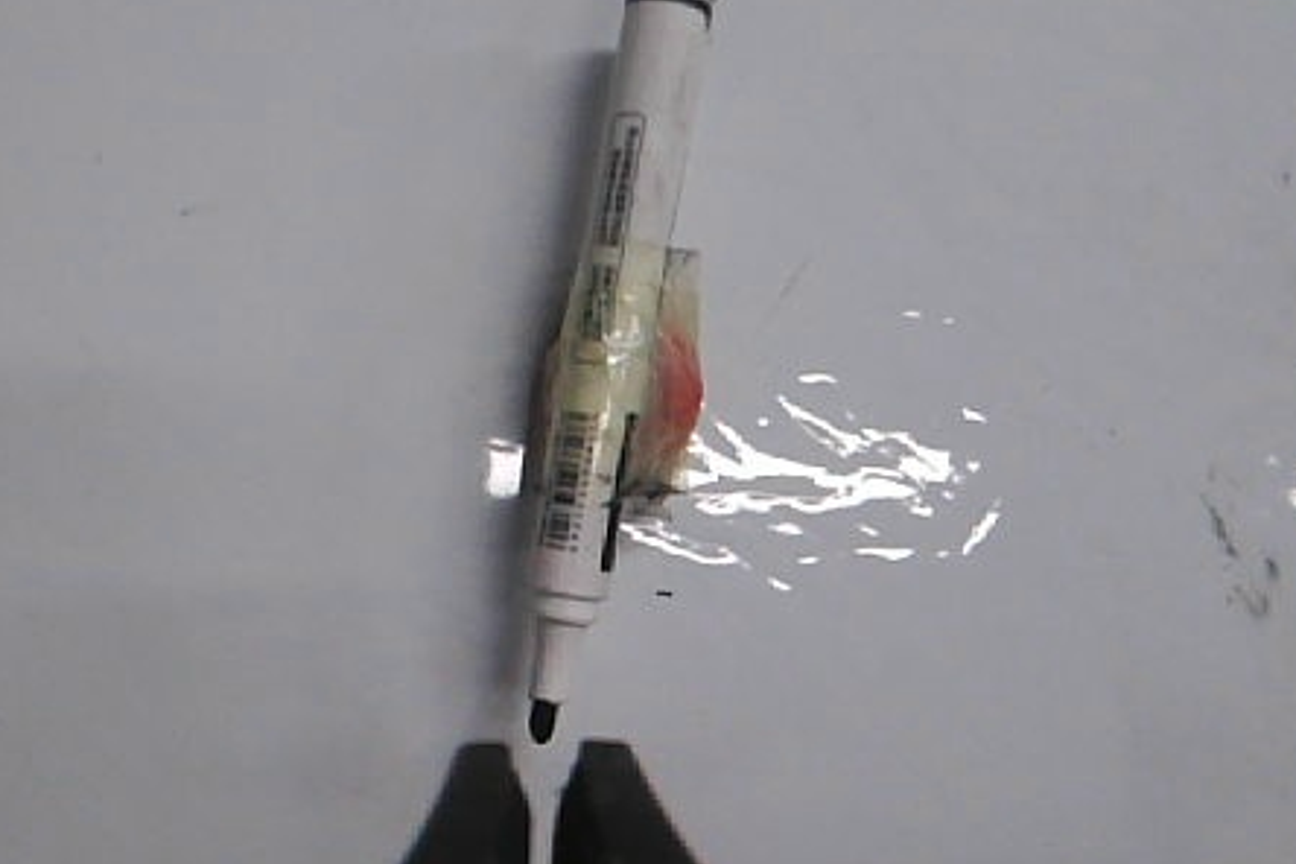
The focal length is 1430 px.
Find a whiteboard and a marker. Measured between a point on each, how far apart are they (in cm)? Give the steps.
Whiteboard: at (100, 162), depth ≈ 25.7 cm
Marker: at (608, 334), depth ≈ 24.4 cm
Offset across the image ≈ 9.5 cm
Depth offset = 25.7 - 24.4 = 1.3 cm
Distance = √(offset across the image² + depth offset²) = √(9.5² + 1.3²) = 9.6 cm
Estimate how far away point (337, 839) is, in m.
0.263
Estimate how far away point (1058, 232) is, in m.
0.279
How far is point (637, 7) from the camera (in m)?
0.247
